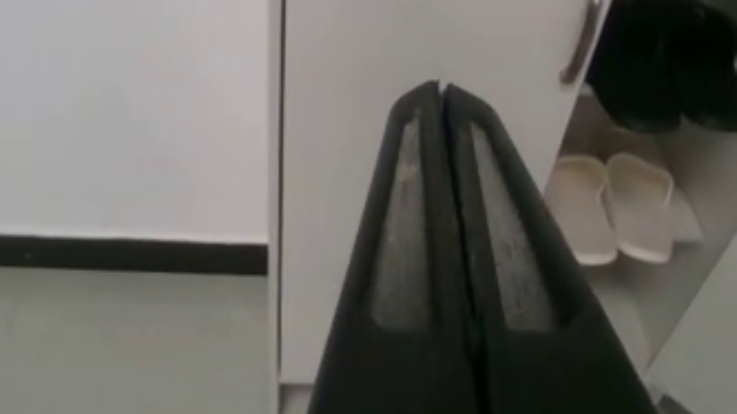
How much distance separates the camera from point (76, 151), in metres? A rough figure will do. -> About 0.85 metres.
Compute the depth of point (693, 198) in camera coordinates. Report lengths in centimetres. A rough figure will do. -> About 75 centimetres.
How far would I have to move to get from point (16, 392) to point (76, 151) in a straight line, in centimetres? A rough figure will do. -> Around 29 centimetres, point to point.
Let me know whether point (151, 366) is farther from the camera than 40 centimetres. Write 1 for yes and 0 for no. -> 1
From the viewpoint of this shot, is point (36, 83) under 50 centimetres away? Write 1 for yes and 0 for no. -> 0
